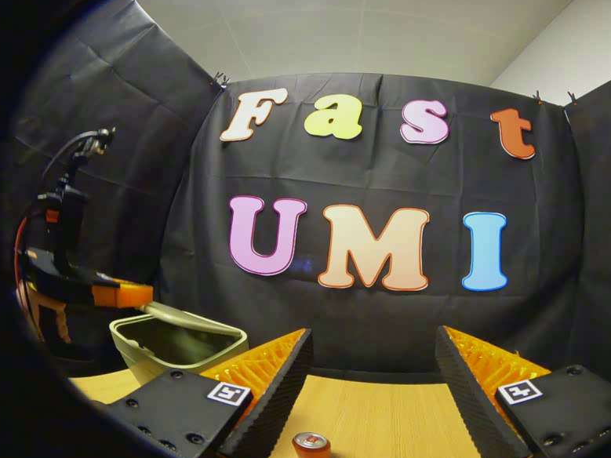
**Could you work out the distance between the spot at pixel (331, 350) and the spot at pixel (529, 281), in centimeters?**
about 75 centimeters

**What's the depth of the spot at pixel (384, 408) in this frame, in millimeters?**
about 469 millimeters

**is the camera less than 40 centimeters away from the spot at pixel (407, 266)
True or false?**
false

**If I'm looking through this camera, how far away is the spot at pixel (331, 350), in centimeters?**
about 77 centimeters

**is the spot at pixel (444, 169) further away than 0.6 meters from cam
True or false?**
true

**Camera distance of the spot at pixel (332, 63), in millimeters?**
about 2065 millimeters

